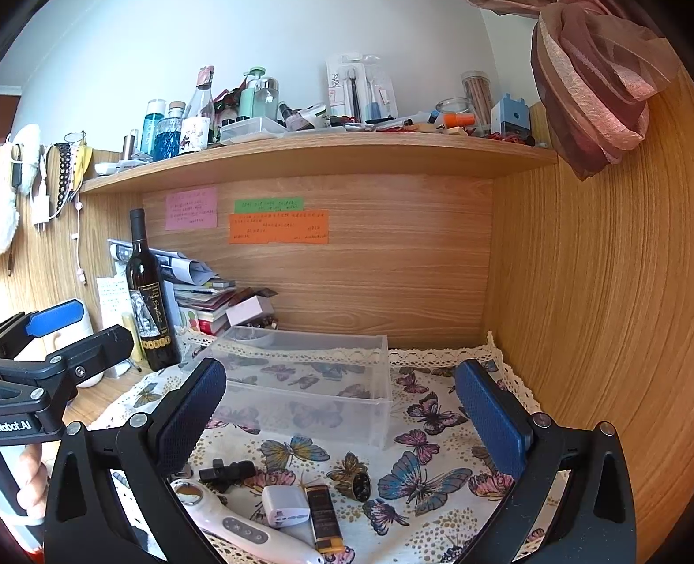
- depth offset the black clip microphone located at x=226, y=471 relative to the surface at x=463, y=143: -4.4 cm
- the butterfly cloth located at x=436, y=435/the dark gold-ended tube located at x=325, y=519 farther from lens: the butterfly cloth
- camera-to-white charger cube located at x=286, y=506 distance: 16.2 cm
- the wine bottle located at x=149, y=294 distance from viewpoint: 36.5 cm
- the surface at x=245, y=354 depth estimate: 44.8 cm
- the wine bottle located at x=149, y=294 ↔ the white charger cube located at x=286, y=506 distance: 38.1 cm
